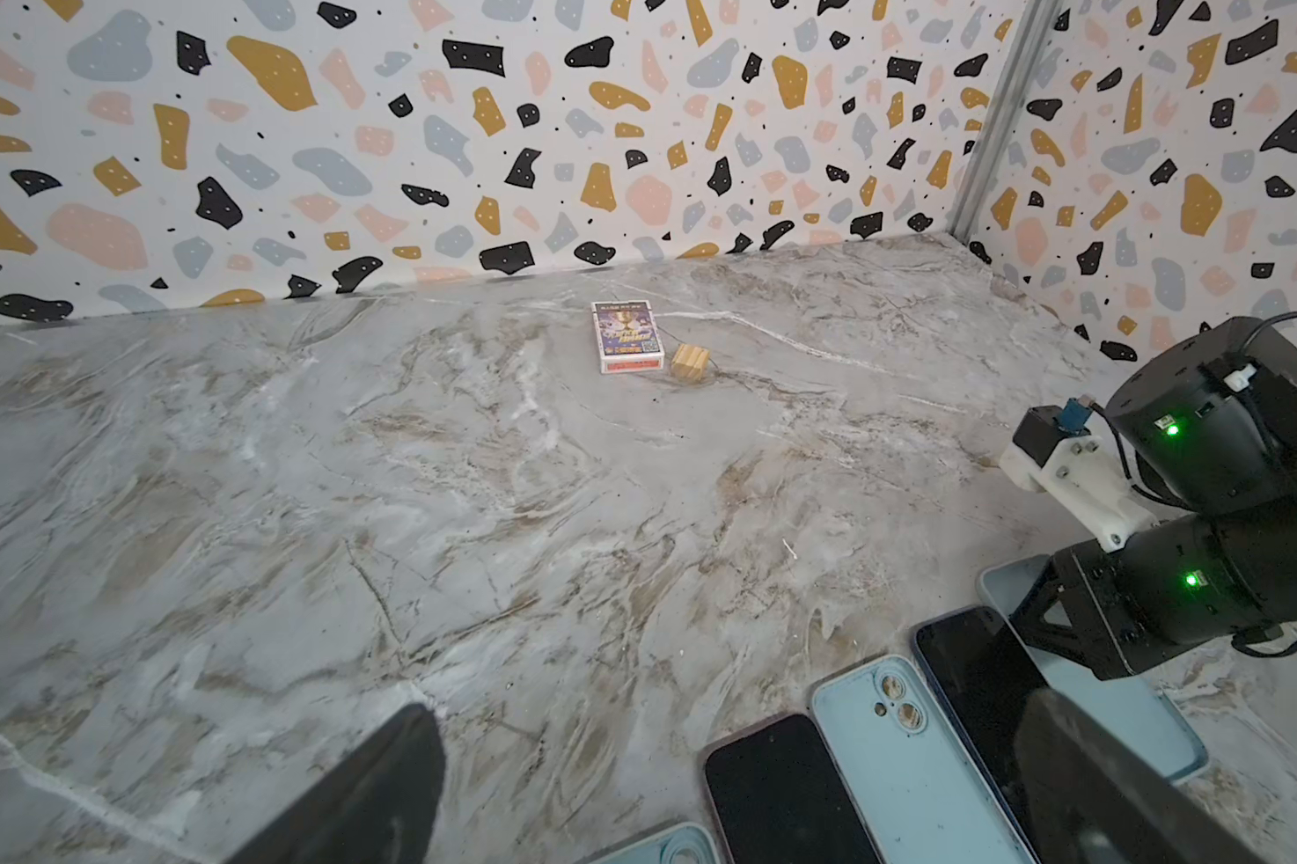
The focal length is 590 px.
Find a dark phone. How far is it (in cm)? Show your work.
Pixel: (795, 836)
Opposite edges: (731, 857), (851, 802)
Span in the image = sqrt((851 - 731)^2 + (857 - 802)^2) = 132 px
True span: about 6.9 cm
Depth = focal length * true span / span in the image = 590 * 6.9 / 132 = 30.8 cm
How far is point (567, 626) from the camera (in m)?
0.378
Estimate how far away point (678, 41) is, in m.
0.616
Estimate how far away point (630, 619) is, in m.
0.386
